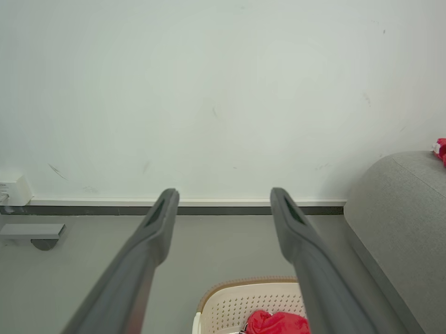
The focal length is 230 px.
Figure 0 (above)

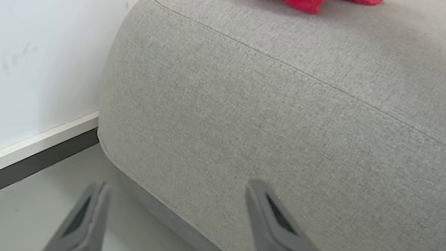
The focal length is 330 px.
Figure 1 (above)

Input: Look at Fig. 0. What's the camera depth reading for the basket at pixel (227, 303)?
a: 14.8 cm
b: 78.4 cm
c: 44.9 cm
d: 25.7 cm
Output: c
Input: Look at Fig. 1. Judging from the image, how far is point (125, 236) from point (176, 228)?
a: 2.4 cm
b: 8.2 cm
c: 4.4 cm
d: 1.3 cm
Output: b
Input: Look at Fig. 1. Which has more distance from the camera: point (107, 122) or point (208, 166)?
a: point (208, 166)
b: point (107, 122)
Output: b
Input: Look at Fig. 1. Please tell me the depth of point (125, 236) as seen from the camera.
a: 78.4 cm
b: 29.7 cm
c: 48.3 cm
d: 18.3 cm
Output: c
